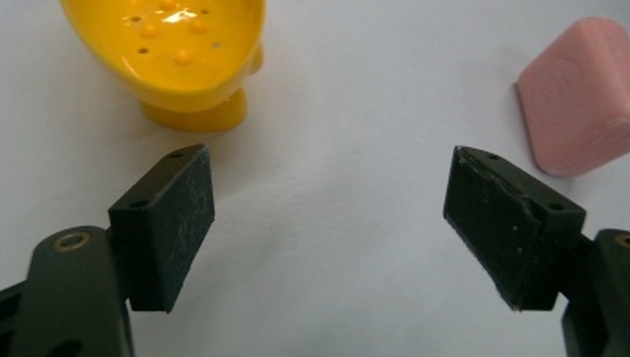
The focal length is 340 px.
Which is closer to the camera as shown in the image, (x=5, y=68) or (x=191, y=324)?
(x=191, y=324)

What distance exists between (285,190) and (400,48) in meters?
0.13

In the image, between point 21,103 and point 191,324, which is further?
point 21,103

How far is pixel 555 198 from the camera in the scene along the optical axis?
0.252ft

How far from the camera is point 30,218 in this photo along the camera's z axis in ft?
0.42

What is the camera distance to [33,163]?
139 mm

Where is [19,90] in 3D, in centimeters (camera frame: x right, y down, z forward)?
(-13.5, -4.0, 15.3)

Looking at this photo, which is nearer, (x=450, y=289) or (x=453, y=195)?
(x=453, y=195)

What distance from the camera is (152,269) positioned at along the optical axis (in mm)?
73

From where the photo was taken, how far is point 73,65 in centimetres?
16.5

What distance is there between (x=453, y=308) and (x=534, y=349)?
3.8 centimetres

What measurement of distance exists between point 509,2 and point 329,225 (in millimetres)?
260

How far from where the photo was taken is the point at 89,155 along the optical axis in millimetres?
146

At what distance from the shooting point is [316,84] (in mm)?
192

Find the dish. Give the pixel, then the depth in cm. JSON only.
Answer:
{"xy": [179, 40], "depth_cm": 15.4}

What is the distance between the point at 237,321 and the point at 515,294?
0.09 m

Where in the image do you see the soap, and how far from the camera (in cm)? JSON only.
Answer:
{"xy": [583, 97], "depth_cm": 17.3}

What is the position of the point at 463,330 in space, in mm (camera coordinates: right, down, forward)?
(62, 64, 144)

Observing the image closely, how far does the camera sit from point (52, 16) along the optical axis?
17.5cm
